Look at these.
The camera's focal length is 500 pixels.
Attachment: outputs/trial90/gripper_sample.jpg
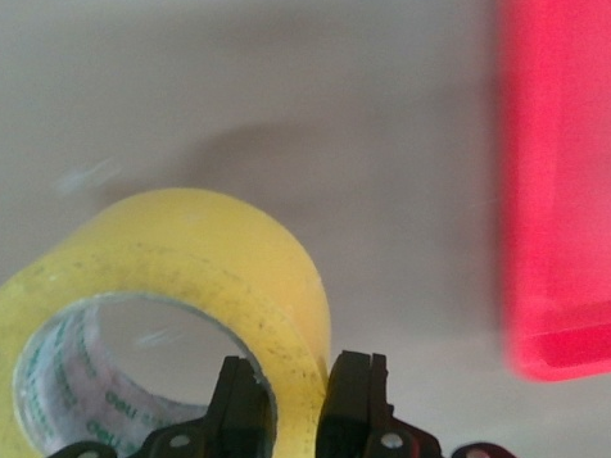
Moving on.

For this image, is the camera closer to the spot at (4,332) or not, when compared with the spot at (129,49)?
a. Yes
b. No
a.
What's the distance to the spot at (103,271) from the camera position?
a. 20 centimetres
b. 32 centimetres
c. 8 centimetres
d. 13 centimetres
d.
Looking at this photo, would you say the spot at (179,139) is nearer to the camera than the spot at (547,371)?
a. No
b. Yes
b.
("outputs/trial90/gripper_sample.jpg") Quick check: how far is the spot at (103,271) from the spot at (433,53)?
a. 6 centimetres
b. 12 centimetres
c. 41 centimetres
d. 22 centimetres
d.
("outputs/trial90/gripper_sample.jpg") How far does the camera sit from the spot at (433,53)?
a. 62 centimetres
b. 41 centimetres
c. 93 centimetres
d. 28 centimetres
d.
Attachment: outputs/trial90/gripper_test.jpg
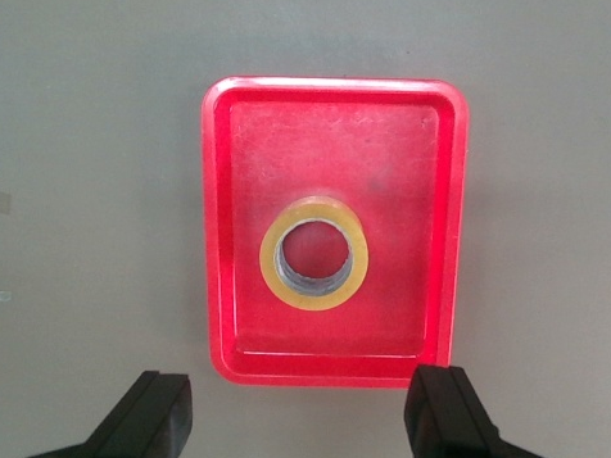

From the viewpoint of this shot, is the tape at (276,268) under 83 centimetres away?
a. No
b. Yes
b.
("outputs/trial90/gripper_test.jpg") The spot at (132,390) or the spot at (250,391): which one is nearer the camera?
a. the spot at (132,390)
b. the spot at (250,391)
a.
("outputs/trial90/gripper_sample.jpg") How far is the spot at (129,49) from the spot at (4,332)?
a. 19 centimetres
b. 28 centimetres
a.
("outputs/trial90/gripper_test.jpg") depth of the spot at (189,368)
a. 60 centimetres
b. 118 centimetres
a.
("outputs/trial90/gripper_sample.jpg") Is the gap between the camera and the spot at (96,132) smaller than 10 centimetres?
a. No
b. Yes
a.
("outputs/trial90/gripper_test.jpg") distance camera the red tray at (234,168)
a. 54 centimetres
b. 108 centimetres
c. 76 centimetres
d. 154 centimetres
a.
